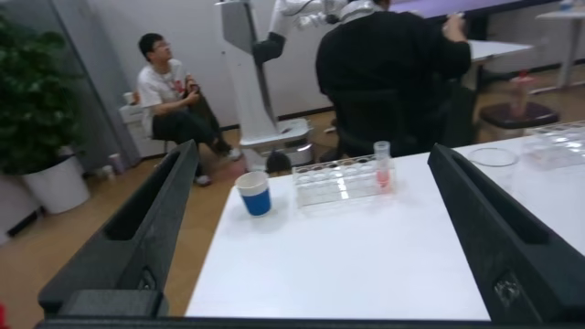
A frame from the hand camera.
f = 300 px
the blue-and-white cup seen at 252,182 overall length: 0.10 m.
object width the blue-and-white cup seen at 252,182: 0.06 m.
